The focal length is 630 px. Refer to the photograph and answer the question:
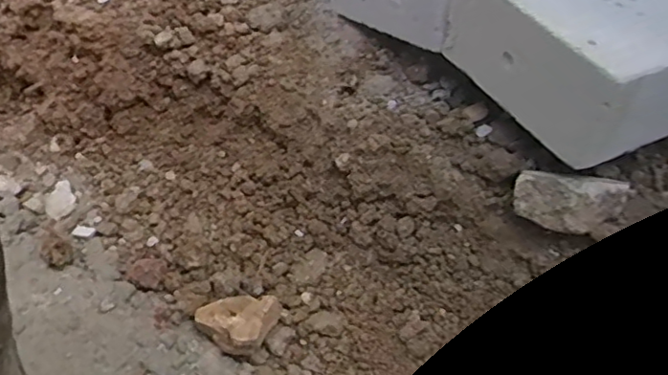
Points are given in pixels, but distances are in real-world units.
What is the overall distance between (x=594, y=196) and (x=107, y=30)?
549 millimetres

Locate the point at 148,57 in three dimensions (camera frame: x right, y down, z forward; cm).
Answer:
(-21.7, -15.2, 73.4)

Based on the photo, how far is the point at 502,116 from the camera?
0.633m

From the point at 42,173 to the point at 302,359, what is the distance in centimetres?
37.9

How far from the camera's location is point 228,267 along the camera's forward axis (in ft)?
2.152

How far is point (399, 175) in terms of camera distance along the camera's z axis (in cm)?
65.3

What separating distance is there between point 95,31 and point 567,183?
0.531m

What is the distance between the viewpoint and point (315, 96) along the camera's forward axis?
0.708 metres

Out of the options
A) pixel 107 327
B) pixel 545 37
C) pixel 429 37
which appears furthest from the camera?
pixel 429 37

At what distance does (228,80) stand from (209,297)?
253mm

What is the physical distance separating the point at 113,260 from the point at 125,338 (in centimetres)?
10.1

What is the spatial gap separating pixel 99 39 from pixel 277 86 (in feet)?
0.680

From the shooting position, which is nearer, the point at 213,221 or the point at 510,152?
the point at 510,152

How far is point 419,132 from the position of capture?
0.658m

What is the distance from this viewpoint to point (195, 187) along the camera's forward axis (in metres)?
0.723

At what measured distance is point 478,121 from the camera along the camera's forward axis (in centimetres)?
64.9

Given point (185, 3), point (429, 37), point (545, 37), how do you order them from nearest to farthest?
1. point (545, 37)
2. point (429, 37)
3. point (185, 3)

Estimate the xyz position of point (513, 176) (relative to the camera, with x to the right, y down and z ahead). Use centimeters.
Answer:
(17.2, -1.1, 60.1)

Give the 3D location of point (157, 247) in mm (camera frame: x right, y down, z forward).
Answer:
(-191, 65, 677)

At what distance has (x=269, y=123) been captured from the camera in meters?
0.717

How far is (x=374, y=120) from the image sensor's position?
2.214ft

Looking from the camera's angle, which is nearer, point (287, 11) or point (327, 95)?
point (327, 95)

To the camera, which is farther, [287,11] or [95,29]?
[287,11]
